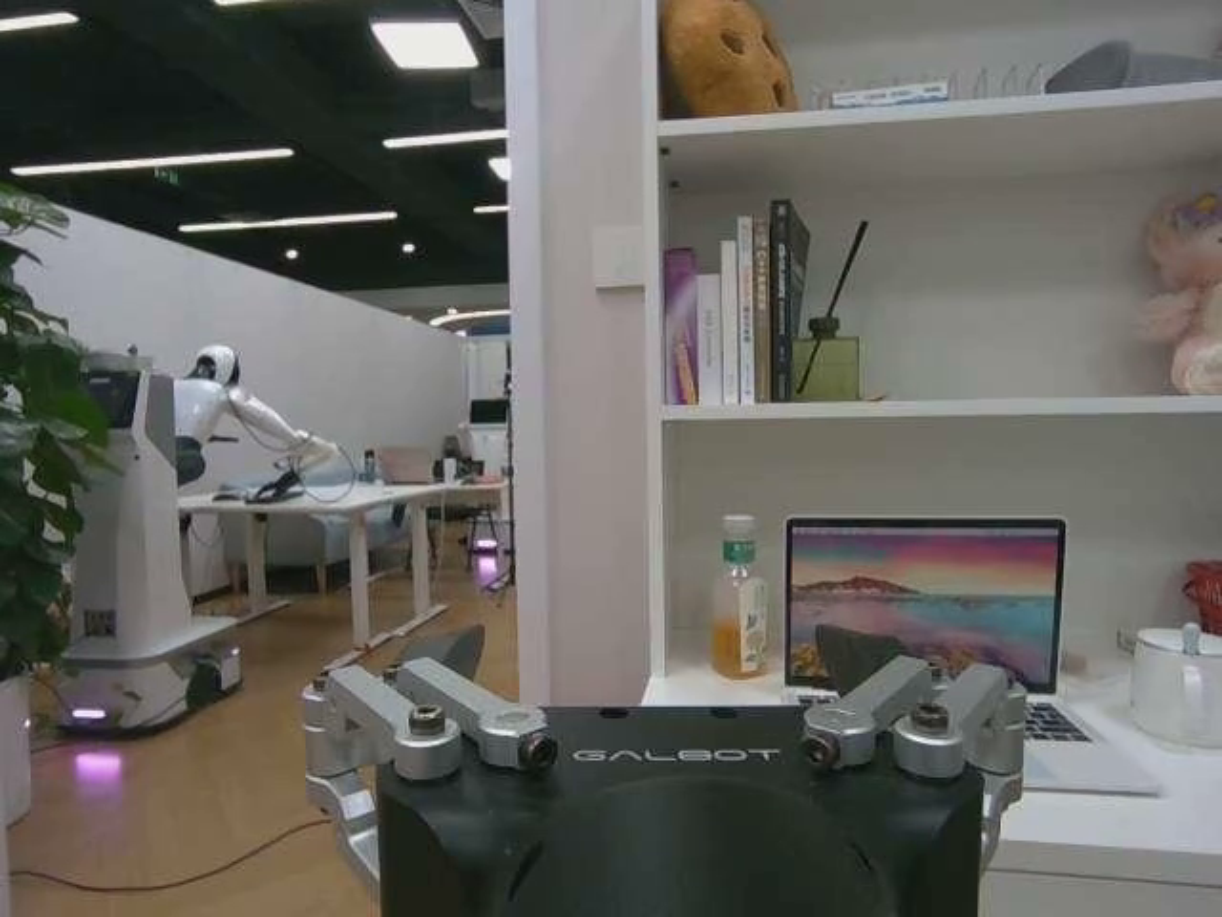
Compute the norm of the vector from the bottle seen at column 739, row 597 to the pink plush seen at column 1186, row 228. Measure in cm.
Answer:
They're about 76.6 cm apart.
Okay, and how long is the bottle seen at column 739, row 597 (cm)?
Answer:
About 20.0 cm, I think.
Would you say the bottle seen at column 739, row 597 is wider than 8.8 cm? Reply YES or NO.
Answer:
NO
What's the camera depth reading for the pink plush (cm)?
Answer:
Its depth is about 98.1 cm.
